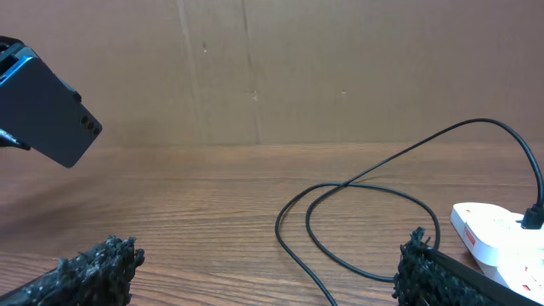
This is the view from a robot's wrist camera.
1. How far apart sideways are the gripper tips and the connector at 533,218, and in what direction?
Best guess: 9.7 in right.
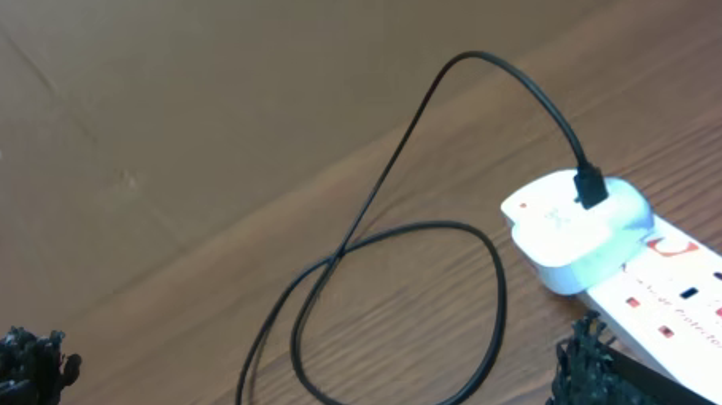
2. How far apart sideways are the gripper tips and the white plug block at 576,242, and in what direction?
Best guess: 5.6 in right.
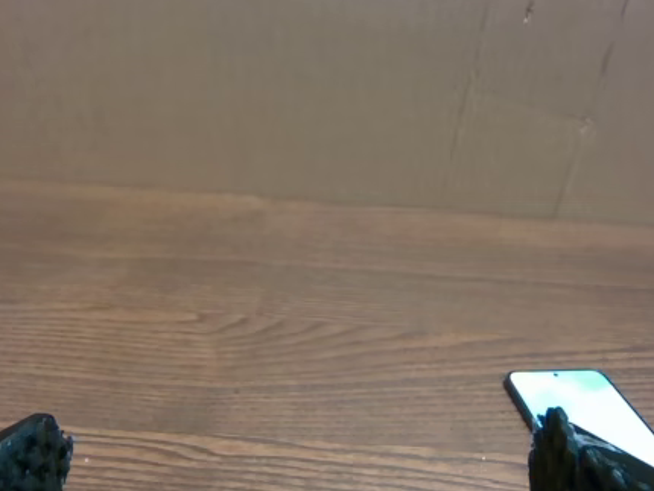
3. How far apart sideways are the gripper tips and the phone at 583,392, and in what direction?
Best guess: 7.6 in right.
